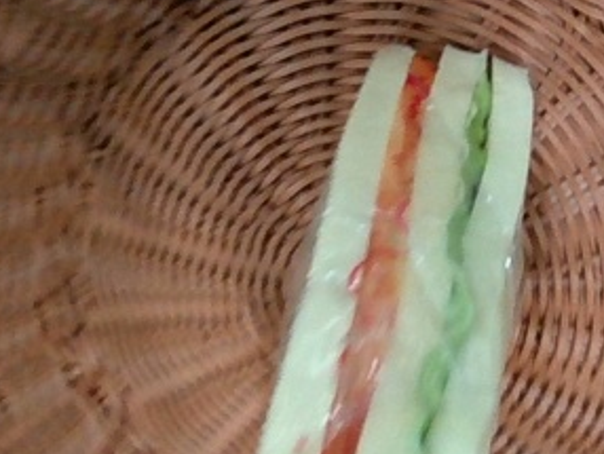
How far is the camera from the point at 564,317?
24.3 cm

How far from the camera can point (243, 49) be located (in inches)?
10.35

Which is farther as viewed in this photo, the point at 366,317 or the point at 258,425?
the point at 258,425

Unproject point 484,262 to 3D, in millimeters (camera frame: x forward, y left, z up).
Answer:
(195, -44, -9)

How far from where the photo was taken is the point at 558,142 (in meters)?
0.234

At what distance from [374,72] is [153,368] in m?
0.137

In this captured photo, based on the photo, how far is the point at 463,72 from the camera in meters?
0.222

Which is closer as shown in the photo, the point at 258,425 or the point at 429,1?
the point at 429,1

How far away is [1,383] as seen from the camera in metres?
0.291

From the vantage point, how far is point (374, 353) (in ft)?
0.586

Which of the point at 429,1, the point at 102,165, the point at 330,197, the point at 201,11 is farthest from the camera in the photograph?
the point at 102,165

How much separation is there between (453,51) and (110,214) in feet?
0.433

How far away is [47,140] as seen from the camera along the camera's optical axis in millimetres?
280

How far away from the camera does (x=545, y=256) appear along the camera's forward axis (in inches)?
9.51

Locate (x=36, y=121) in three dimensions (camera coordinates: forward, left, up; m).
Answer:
(0.275, 0.084, 0.034)

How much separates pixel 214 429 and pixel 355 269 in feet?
0.421

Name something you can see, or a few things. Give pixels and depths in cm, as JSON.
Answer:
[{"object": "reddish-brown woven basket", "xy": [98, 182], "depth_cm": 28.8}, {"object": "sandwich", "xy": [404, 330], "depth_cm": 18.1}]
